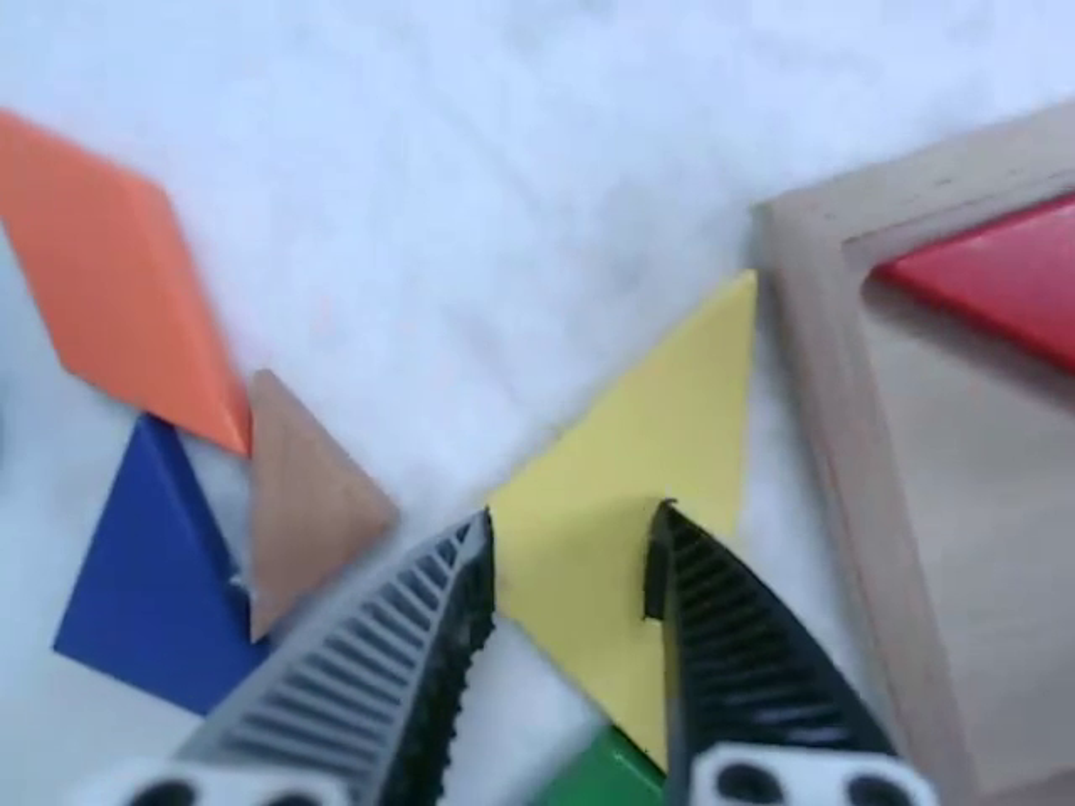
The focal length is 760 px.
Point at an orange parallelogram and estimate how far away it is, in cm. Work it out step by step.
Location: (118, 277)
Edge pixels: (42, 317), (192, 255)
Size in the image = √((192 − 42)² + (317 − 255)²) = 162 px
Real size ≈ 2.5 cm
Depth = focal length × real size / size in the image = 760 × 2.5 / 162 = 11.7 cm
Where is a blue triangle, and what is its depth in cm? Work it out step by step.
Location: (145, 588)
Edge pixels: (93, 534), (245, 592)
Size in the image = √((245 − 93)² + (592 − 534)²) = 163 px
Real size ≈ 2.6 cm
Depth = focal length × real size / size in the image = 760 × 2.6 / 163 = 12.1 cm
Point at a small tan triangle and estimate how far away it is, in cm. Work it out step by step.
Location: (304, 496)
Edge pixels: (251, 503), (393, 503)
Size in the image = 393 − 251 = 142 px
Real size ≈ 2.4 cm
Depth = focal length × real size / size in the image = 760 × 2.4 / 142 = 12.8 cm
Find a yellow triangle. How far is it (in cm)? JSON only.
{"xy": [664, 445], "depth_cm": 13.0}
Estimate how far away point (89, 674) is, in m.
0.142
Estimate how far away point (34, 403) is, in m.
0.134
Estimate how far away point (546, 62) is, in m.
0.121
